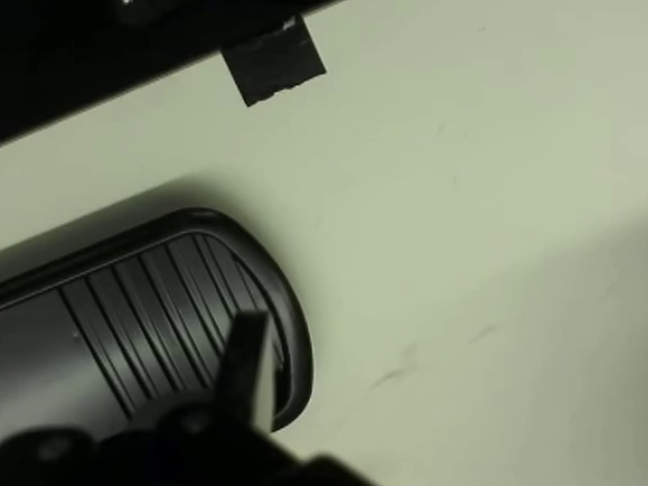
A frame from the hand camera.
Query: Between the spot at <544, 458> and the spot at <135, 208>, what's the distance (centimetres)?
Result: 32.4 cm
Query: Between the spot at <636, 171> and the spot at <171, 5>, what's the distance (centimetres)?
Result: 29.6 cm
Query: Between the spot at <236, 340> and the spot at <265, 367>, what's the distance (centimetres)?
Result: 0.7 cm
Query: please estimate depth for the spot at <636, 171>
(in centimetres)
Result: 50.5 cm
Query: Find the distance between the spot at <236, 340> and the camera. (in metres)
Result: 0.142 m
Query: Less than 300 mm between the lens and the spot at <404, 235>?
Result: no
